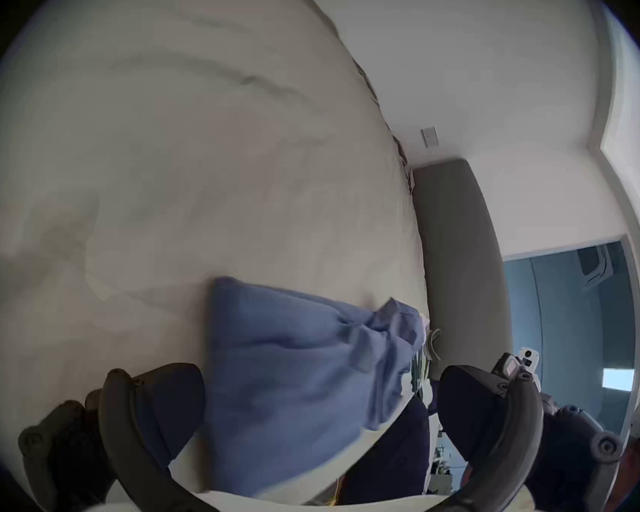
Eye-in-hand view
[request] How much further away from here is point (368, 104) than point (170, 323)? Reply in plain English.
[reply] Close to 63.0 cm.
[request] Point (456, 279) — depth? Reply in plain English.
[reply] Looks like 106.5 cm.
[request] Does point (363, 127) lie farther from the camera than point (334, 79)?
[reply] Yes.
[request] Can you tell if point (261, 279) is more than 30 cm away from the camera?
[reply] No.
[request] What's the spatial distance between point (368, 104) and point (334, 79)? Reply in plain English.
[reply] I get 42.1 cm.
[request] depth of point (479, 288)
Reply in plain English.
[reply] That's 97.2 cm.
